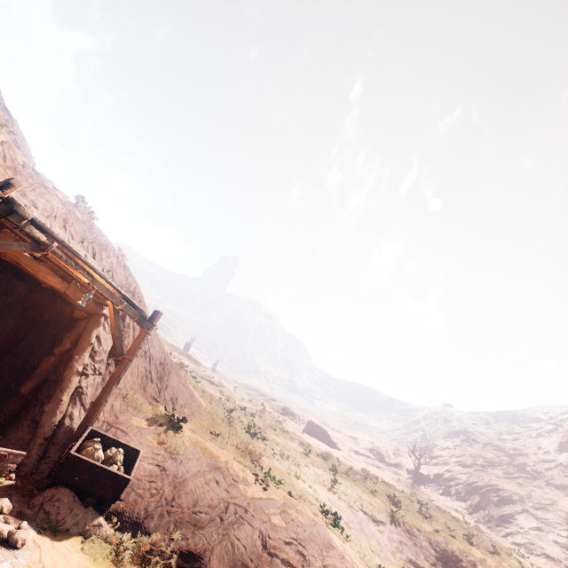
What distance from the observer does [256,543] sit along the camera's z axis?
6949 millimetres

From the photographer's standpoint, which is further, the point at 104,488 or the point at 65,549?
the point at 104,488

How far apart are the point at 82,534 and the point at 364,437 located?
2859 inches

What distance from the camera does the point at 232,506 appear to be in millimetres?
7578

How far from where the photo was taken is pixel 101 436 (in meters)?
7.31

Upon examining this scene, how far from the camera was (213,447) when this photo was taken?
10.4m

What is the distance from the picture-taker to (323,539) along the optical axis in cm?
809

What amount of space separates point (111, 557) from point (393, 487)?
106 ft

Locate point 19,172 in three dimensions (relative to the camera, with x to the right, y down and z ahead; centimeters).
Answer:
(-916, -386, 985)

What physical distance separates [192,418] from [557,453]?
7619 centimetres

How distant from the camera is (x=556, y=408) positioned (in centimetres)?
7206

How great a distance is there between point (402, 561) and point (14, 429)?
18.2 m

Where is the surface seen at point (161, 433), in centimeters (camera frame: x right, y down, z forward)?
(-401, 492, 934)

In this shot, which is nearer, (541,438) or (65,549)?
(65,549)

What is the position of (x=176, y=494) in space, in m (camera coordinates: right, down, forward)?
(-2.82, 5.50, 7.41)

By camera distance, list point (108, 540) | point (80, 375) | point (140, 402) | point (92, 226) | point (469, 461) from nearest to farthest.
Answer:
point (108, 540) → point (80, 375) → point (140, 402) → point (92, 226) → point (469, 461)

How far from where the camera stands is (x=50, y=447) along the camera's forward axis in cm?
739

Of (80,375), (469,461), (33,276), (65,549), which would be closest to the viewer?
(65,549)

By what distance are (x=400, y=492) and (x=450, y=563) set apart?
16.0 metres

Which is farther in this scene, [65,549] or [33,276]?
[33,276]

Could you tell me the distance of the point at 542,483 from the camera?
46.0 metres

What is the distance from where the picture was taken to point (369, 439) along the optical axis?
2559 inches

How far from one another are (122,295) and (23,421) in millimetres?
4323
